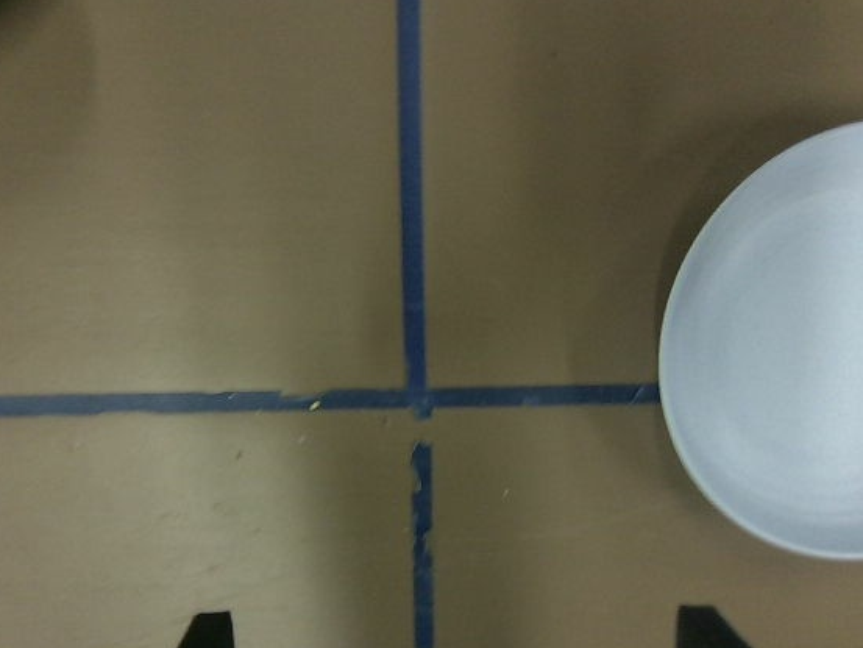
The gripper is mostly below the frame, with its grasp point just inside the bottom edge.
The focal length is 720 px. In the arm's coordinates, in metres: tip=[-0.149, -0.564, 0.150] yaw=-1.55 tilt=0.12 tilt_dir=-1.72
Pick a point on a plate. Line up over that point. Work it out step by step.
Plate: pixel (774, 322)
Where the gripper would land: (375, 440)
Error right in the picture ≈ 0.188 m
Error up in the picture ≈ 0.051 m
Picture right, in the arm's axes = (cos(yaw), sin(yaw)) = (cos(-1.55), sin(-1.55)) = (0.021, -1.000)
Picture up, in the arm's axes = (-sin(yaw), cos(yaw)) = (1.000, 0.021)
Move = error right × picture right + error up × picture up = 0.188 × (0.021, -1.000) + 0.051 × (1.000, 0.021) = (0.055, -0.187) m
New position = tip + move = (-0.149, -0.564) + (0.055, -0.187) = (-0.094, -0.751) m
Length of the move = √(0.055² + (-0.187)²) = 0.195 m
Lined up to begin with (within 0.02 m)? 0.195 ≥ 0.02, so no
